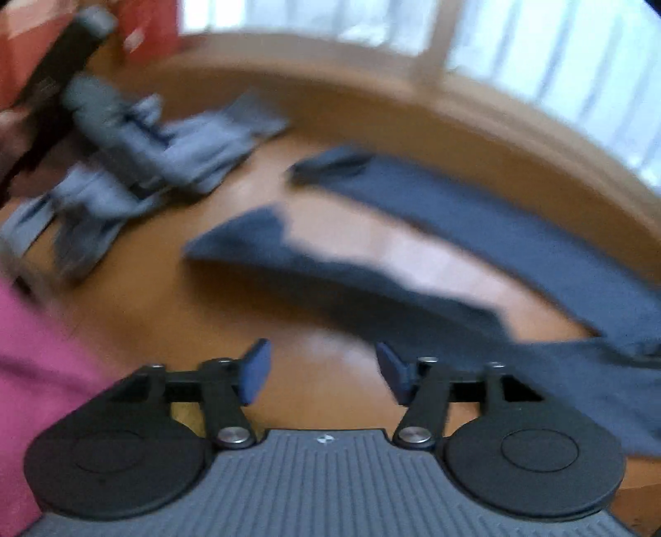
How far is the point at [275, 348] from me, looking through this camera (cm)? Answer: 25.0 cm
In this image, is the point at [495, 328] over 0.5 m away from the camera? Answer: No
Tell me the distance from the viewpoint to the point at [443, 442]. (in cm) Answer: 5.6 cm
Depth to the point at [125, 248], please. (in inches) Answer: 11.5 in
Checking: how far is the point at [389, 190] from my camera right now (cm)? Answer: 38.6 cm
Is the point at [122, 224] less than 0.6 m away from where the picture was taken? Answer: Yes
